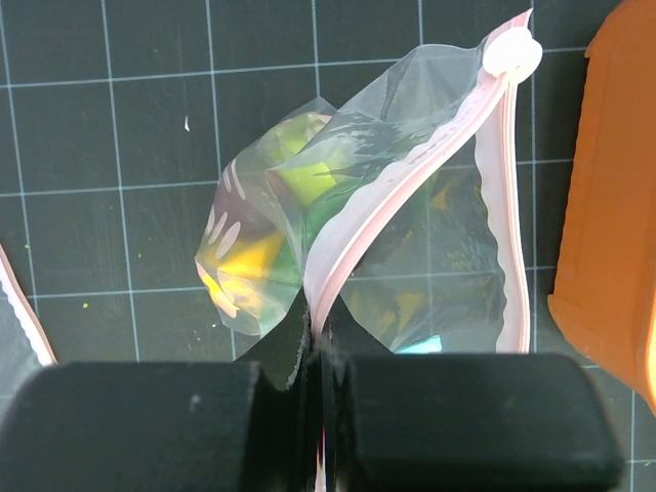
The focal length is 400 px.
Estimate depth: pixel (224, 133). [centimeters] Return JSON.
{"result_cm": 40.2}
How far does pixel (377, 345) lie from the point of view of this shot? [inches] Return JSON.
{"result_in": 3.6}
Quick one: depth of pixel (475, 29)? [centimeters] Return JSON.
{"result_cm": 38.9}
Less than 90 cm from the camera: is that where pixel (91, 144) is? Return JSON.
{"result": true}
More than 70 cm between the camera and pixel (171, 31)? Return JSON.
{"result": false}
